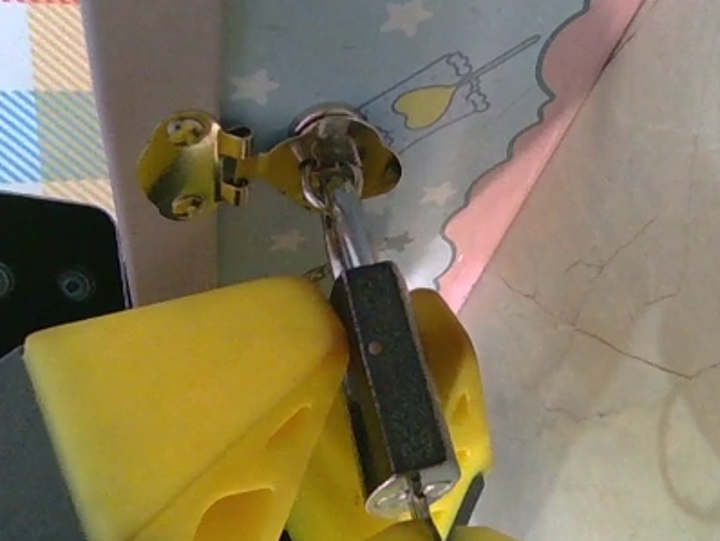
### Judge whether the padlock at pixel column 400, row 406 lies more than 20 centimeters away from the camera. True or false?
false

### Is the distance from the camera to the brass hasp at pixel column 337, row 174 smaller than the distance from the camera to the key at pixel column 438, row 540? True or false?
false

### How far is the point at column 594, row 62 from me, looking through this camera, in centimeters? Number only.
11.0

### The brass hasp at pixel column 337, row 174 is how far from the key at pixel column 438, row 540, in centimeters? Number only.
5.4

